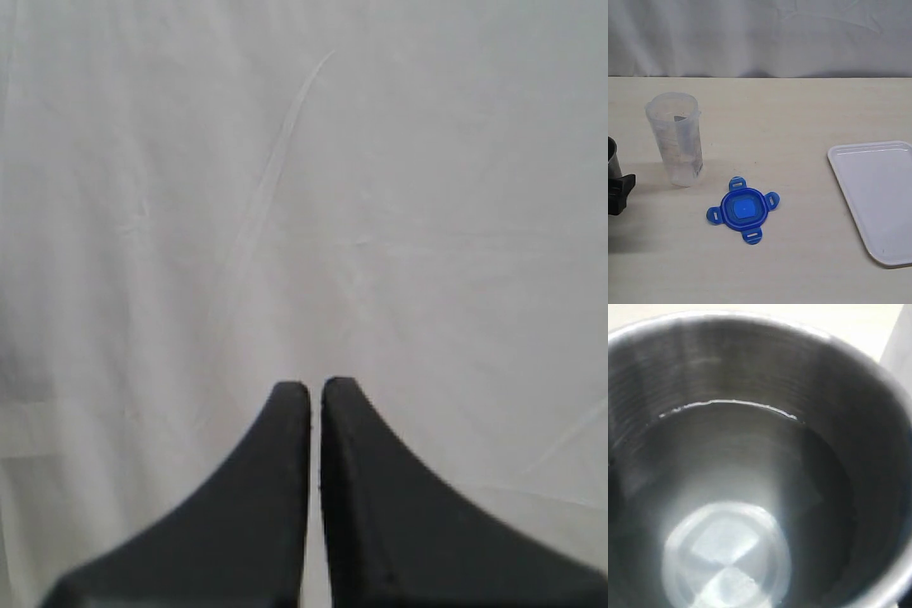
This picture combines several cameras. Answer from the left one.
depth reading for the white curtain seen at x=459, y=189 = 68.9 cm
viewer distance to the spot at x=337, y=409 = 10.2 cm
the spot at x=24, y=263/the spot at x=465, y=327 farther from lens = the spot at x=24, y=263
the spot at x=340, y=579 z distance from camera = 9.8 cm
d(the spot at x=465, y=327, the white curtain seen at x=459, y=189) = 15.2 cm
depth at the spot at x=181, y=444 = 78.1 cm
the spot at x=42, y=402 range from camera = 84.5 cm
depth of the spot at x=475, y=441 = 68.6 cm
